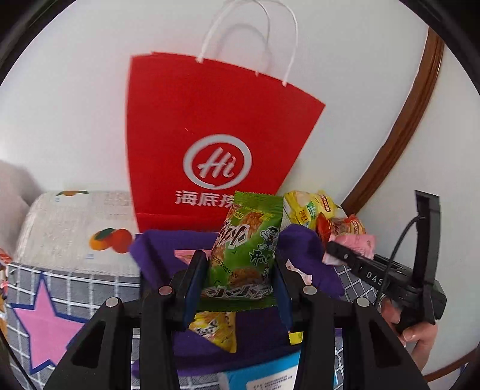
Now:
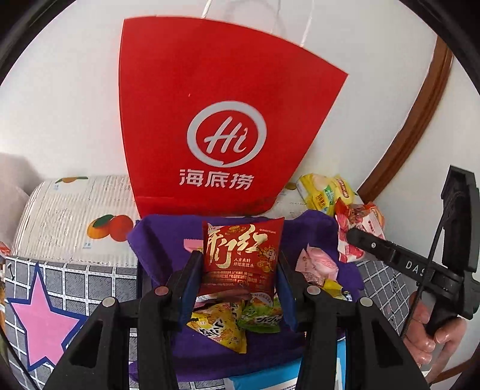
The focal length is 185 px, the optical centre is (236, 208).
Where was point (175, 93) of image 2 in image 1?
[174, 127]
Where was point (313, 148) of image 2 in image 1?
[297, 166]
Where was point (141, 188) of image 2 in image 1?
[142, 206]
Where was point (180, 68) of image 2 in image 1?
[179, 106]
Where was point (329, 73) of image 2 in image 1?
[308, 106]
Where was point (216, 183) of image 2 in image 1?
[208, 202]
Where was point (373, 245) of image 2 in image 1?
[345, 256]
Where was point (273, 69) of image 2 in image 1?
[258, 106]
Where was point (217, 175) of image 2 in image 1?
[208, 196]
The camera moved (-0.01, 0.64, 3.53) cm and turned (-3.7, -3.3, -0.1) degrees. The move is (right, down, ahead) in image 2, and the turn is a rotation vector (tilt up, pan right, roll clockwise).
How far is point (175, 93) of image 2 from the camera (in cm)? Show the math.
Match in image 1: (174, 127)
Lens distortion: too large to triangulate
Depth by eye ≈ 13.4 cm
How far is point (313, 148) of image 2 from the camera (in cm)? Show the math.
Match in image 1: (297, 166)
Lens distortion: too large to triangulate
Depth by eye ≈ 38.5 cm
